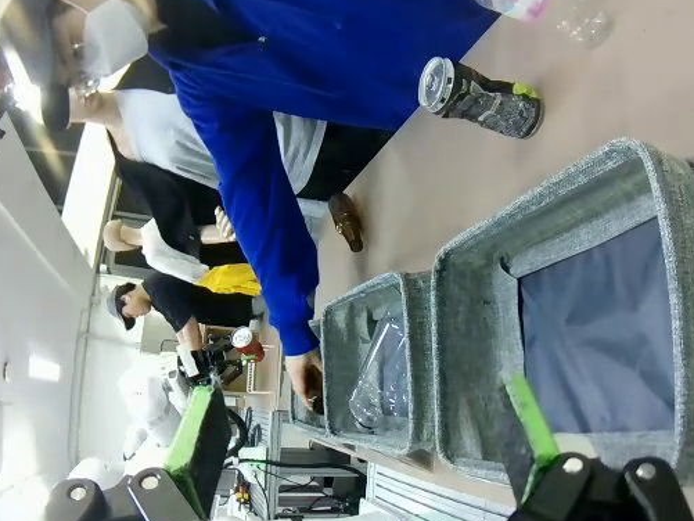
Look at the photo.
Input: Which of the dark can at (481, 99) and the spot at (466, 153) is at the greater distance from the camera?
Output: spot at (466, 153)
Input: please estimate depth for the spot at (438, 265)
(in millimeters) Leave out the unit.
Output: 507
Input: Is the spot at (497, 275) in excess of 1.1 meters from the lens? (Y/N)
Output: N
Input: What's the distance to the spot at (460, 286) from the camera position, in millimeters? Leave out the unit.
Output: 520
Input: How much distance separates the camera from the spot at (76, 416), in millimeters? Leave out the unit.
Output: 4269
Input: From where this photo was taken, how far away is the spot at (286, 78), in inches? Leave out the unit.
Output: 28.5
